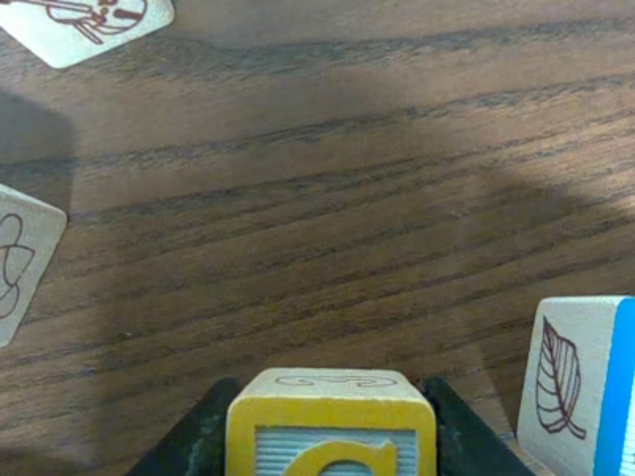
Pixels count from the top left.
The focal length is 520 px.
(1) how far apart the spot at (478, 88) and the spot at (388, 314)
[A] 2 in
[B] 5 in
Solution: A
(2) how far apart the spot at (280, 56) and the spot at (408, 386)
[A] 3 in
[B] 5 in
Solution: A
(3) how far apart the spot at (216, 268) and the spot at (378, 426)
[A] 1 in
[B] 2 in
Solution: B
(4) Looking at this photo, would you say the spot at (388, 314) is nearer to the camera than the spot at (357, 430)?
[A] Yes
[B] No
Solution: B
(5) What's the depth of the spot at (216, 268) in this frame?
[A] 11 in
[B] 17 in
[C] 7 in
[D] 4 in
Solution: D
